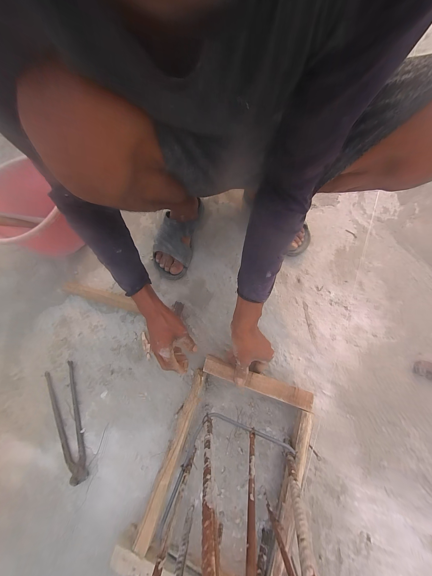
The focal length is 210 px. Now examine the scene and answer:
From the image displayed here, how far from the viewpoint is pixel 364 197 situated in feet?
2.215

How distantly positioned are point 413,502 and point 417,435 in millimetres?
119

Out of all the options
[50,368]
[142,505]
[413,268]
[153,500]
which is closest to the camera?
[153,500]

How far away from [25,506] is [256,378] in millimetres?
523

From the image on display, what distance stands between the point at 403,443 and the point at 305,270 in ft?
1.407

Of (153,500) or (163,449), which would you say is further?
(163,449)

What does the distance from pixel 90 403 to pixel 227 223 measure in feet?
1.943

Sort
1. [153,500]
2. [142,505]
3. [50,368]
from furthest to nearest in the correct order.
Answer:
[50,368]
[142,505]
[153,500]

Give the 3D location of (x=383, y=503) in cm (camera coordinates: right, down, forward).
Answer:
(33.2, 42.6, 41.4)

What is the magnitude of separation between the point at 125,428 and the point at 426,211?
1.042m

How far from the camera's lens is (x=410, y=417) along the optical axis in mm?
452

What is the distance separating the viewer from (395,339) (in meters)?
0.512

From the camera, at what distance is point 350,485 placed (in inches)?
16.77

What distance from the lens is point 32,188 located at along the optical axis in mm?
554

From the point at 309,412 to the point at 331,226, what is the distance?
52.8cm

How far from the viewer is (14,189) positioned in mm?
538

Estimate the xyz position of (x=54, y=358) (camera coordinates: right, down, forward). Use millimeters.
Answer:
(-407, 178, 528)

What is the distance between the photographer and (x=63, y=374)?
51.0 centimetres

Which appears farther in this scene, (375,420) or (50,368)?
(50,368)

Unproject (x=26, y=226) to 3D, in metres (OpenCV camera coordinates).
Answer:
(-0.499, -0.162, 0.552)

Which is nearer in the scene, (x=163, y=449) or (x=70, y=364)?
(x=163, y=449)

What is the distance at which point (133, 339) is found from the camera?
0.541 metres

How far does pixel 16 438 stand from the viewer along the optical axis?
0.470 m
